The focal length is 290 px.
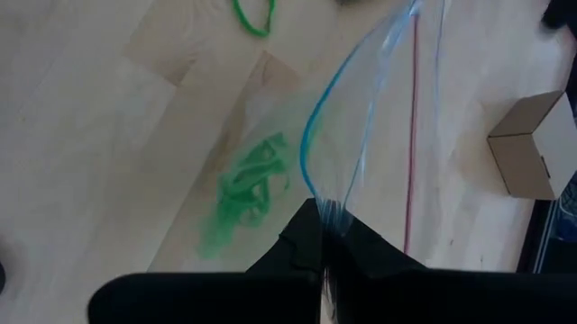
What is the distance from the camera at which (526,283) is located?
3.5 cm

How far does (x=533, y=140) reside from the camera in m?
0.348

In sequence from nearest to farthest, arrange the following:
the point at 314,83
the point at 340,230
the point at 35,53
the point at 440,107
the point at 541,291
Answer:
the point at 541,291
the point at 340,230
the point at 35,53
the point at 314,83
the point at 440,107

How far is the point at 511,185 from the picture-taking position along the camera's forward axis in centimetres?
40.2

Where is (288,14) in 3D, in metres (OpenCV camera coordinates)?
(-0.003, -0.132, 0.259)

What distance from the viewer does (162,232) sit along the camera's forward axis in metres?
0.213

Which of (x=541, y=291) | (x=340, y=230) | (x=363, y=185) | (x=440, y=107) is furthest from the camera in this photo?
(x=440, y=107)

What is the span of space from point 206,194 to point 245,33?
136 millimetres

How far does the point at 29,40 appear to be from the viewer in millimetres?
179

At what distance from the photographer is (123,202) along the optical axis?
0.202 meters

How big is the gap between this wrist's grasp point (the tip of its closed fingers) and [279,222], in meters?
0.152

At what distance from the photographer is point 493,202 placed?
400mm

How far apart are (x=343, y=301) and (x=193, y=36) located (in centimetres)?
21.8

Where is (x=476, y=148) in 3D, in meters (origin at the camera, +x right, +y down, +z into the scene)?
(0.243, -0.021, 0.382)

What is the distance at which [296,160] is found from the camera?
263 millimetres

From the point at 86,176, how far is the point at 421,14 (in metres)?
0.366

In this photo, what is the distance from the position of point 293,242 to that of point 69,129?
0.625 ft

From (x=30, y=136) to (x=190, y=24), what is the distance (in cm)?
13.0

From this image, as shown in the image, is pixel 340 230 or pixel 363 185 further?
pixel 363 185

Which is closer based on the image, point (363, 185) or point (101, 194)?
point (101, 194)

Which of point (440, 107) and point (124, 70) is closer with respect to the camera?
point (124, 70)

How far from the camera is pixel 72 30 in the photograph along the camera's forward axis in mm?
189

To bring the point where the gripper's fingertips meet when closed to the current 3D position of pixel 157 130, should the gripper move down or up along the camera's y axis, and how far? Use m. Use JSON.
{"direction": "up", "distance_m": 0.043}

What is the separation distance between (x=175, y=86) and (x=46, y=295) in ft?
0.524

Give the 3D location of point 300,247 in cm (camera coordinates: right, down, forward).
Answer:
(0.2, 2.0, 6.9)

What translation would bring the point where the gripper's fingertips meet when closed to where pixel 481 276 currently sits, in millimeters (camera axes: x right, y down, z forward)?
(13, -5, -74)

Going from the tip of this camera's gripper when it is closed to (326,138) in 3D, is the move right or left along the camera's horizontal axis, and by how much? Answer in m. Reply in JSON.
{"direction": "right", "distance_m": 0.023}
